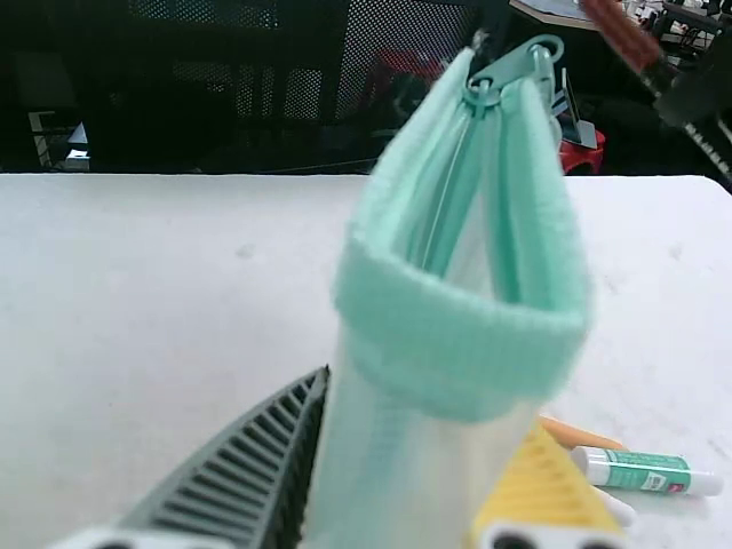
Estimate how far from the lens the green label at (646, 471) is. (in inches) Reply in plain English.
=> 11.4 inches, roughly.
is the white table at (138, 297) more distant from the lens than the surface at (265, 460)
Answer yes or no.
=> yes
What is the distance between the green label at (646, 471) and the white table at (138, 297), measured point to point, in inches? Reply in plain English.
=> About 13.3 inches, straight-line.
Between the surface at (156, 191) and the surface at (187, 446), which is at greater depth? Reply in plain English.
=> the surface at (156, 191)
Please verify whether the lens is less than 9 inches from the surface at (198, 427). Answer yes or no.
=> no
